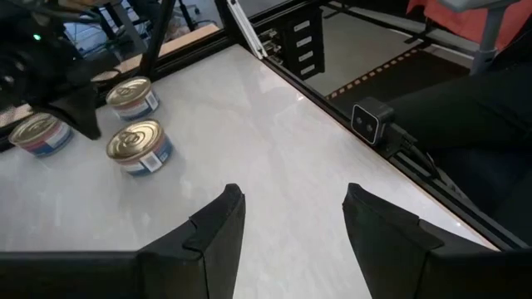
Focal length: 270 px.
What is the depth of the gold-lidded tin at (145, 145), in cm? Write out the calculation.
True span: about 7.3 cm
Edges: (118, 162), (165, 134)
Span in the image = sqrt((165 - 118)^2 + (162 - 134)^2) = 55 px
Distance = focal length * true span / span in the image = 270 * 7.3 / 55 = 35.8 cm
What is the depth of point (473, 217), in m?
0.26
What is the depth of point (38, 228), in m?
0.37
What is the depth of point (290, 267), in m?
0.27
